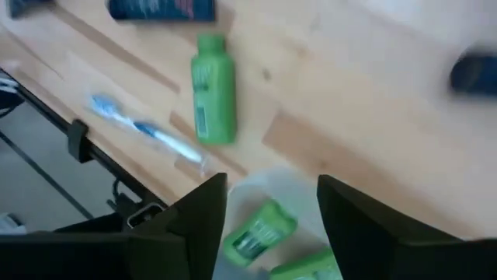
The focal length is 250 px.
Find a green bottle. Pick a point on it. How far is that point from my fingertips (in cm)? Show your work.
Where the fingertips would meet: at (273, 184), depth ≈ 10.9 cm
Green bottle: at (213, 64), depth ≈ 21.5 cm
Ahead = object depth - fingertip depth = 21.5 - 10.9 = 10.6 cm
Right of the fingertips ≈ -4.1 cm
Down from the fingertips ≈ -8.4 cm
Straight-line distance = sqrt(ahead^2 + right^2 + down^2) = sqrt(10.6^2 + (-4.1)^2 + (-8.4)^2) = 14.1 cm
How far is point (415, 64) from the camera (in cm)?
17.6
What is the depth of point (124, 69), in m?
0.286
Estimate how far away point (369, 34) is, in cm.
18.3
